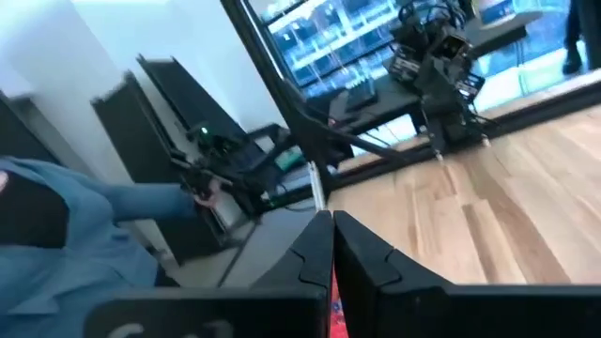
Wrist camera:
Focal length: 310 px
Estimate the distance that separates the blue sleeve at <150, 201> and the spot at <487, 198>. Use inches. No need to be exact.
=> About 34 inches, straight-line.
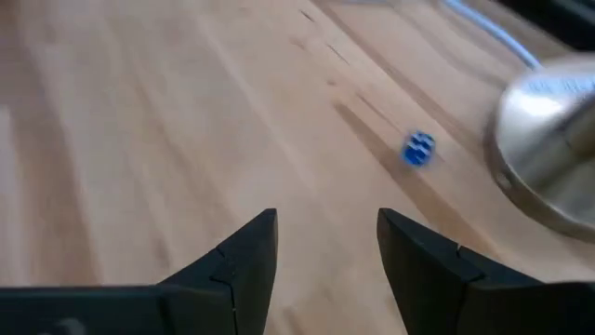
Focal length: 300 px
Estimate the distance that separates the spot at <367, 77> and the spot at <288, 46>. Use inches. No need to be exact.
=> About 3 inches, straight-line.
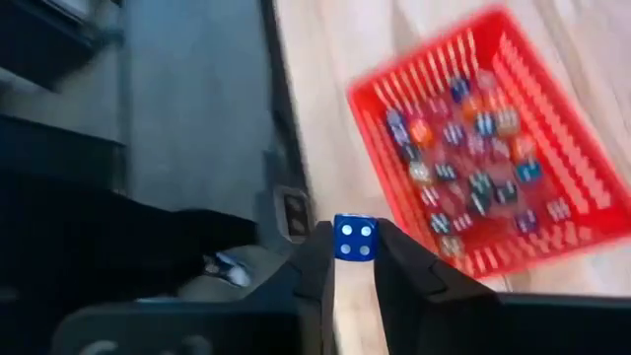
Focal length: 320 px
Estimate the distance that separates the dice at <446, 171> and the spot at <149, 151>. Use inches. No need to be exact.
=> About 54 inches, straight-line.
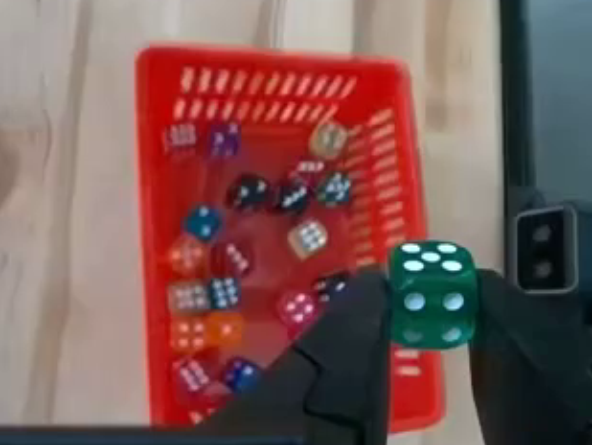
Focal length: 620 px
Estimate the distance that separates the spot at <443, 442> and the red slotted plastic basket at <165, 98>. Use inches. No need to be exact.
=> About 8 inches, straight-line.
